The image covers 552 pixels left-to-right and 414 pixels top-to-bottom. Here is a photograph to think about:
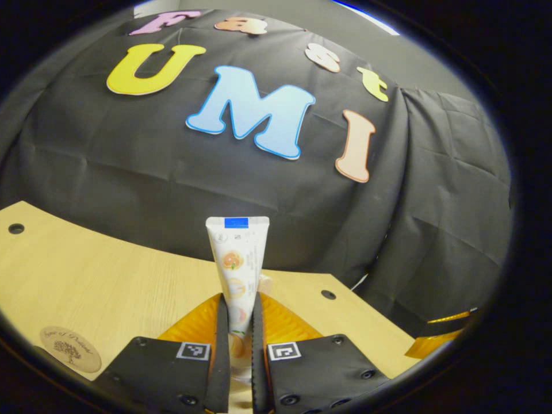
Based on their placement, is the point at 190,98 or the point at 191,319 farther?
the point at 190,98

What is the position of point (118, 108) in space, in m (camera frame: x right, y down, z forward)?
(-0.531, -0.417, 0.380)

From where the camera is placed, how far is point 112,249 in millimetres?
320

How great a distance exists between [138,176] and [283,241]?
596 mm

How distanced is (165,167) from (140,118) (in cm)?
23.8

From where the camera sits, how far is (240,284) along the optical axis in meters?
0.10

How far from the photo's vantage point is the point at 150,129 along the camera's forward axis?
0.46 meters

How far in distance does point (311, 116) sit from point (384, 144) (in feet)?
1.66

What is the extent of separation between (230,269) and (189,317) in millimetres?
47

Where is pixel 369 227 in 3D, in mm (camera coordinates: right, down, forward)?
(508, 122, 895)

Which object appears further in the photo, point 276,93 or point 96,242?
point 276,93

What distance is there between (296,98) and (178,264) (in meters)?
0.80

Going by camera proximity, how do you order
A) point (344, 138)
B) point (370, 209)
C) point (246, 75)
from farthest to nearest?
point (370, 209) > point (344, 138) > point (246, 75)

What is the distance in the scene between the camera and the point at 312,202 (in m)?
0.73

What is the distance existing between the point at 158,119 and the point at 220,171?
0.31m

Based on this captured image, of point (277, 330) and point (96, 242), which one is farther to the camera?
point (96, 242)

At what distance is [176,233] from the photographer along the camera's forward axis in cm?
55.4

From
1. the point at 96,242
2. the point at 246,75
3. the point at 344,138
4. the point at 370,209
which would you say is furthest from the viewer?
the point at 370,209

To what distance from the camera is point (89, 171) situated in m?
0.38

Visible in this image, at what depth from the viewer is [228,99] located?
0.55 m

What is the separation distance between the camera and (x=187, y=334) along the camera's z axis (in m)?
0.07

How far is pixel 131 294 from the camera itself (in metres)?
0.23

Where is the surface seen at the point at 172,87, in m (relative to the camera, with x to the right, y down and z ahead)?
(-0.345, -0.504, 0.454)
